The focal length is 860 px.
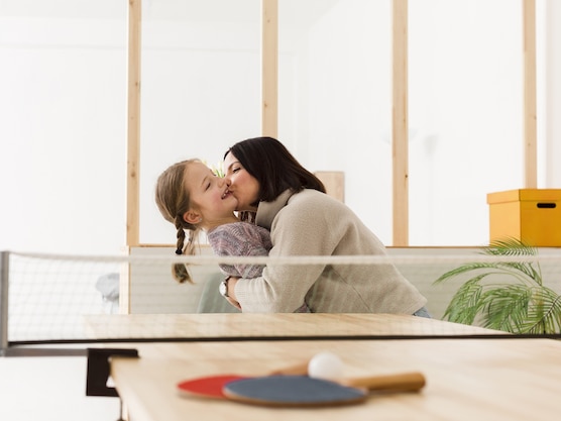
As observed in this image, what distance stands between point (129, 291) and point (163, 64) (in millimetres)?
4990

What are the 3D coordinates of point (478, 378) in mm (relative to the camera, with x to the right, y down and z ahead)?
(264, 223, 1147)

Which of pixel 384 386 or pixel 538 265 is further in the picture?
pixel 538 265

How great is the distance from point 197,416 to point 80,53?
9400 millimetres

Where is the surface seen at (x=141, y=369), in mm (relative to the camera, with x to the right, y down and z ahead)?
(-193, 220, 1205)

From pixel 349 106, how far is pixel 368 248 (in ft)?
19.5

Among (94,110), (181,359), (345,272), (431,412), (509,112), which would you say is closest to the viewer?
(431,412)

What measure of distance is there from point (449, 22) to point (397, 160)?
160 cm

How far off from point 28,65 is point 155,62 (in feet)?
5.14

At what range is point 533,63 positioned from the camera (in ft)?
18.9

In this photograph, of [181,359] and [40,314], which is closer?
[181,359]

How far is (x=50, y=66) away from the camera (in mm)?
9823

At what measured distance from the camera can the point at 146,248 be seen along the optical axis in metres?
4.80

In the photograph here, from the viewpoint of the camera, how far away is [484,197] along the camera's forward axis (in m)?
6.03

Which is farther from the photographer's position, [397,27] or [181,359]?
[397,27]

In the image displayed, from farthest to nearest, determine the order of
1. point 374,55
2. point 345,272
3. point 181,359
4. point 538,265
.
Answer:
point 374,55 > point 538,265 > point 345,272 > point 181,359

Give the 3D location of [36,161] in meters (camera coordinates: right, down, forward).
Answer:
(-2.74, -0.56, 9.76)

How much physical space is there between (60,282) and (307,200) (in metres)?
5.62

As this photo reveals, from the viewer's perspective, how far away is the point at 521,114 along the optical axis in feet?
19.0

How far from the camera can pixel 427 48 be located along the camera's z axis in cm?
700

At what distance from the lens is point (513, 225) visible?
528cm

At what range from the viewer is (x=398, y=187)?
18.4ft

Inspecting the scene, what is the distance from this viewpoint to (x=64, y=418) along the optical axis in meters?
4.84
